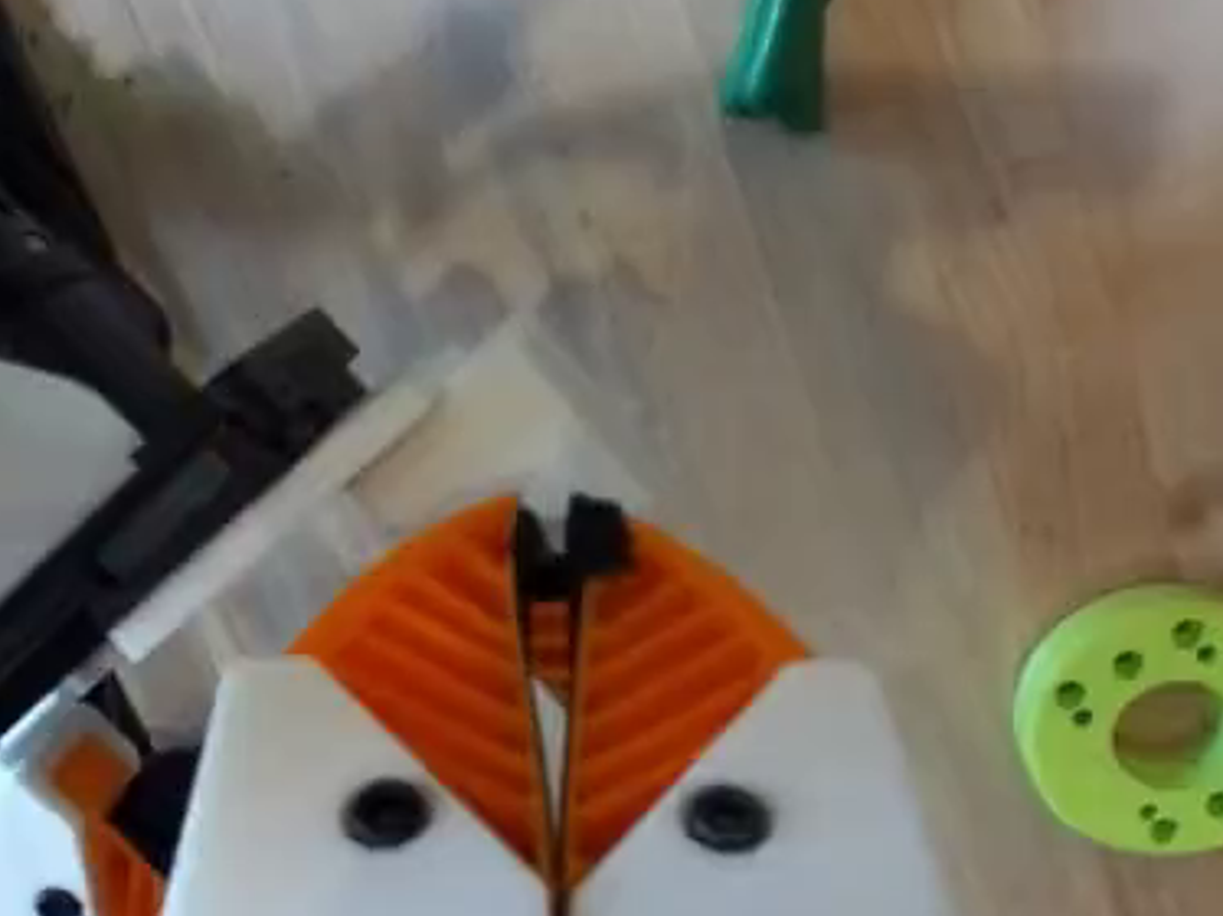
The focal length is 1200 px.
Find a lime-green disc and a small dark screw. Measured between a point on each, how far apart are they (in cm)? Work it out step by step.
Lime-green disc: pixel (1165, 646), depth ≈ 36.6 cm
Small dark screw: pixel (724, 812), depth ≈ 12.3 cm
Gap in the image plane ≈ 17.5 cm
Depth gap = 36.6 − 12.3 = 24.3 cm
Total distance = √(gap in the image plane² + depth gap²) = √(17.5² + 24.3²) = 29.9 cm
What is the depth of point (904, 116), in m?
0.356
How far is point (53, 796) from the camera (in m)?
0.243
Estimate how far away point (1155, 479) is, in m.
0.373
